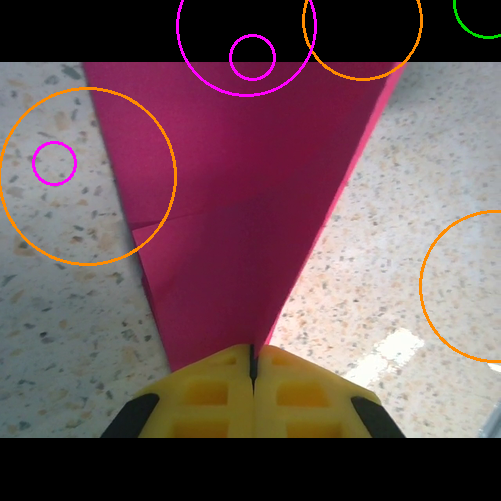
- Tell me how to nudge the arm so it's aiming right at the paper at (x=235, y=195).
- 0.008 meters left / 0.039 meters up
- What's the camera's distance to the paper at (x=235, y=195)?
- Approximately 0.113 meters
